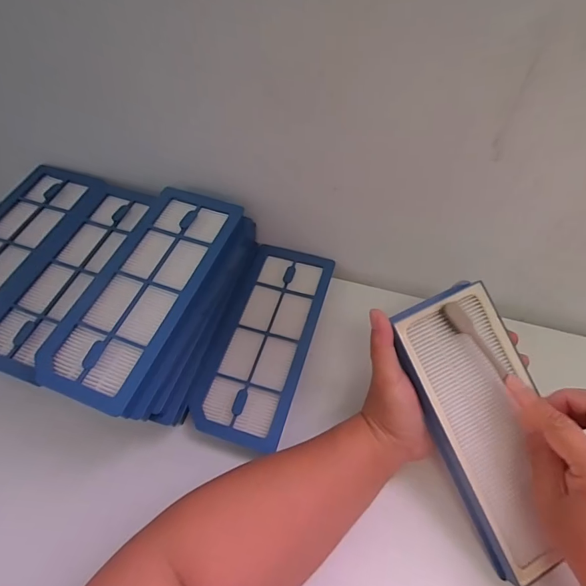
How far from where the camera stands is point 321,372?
0.374 metres

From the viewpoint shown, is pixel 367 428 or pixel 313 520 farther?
pixel 367 428

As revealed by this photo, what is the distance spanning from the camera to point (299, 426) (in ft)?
1.139

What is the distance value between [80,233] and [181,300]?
6.09 inches

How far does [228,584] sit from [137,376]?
14.7 cm

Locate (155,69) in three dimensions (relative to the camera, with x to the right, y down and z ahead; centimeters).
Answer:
(-28.1, -45.7, 78.1)

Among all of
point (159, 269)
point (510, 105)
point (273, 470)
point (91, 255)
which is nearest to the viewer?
point (510, 105)

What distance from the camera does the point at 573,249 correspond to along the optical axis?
1.027ft

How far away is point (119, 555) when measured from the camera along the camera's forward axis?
9.40 inches

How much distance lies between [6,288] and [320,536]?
337 mm

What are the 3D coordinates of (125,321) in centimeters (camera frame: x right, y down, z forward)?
(-13.4, 2.3, 30.5)

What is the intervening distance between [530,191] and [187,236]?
0.927ft

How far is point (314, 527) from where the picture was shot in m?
0.258

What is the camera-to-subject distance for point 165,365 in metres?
0.300

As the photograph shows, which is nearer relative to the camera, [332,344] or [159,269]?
[159,269]

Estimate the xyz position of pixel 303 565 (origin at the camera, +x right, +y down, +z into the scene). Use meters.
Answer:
(0.007, 0.184, 0.258)

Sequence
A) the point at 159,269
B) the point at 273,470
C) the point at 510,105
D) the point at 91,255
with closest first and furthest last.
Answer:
1. the point at 510,105
2. the point at 273,470
3. the point at 159,269
4. the point at 91,255

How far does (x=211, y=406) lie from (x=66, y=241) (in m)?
0.217

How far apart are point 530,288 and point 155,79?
789mm

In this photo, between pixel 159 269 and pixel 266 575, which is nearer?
pixel 266 575

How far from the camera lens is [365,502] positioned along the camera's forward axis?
0.279 meters

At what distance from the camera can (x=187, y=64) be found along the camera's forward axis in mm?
782

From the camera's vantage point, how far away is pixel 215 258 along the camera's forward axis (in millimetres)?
334
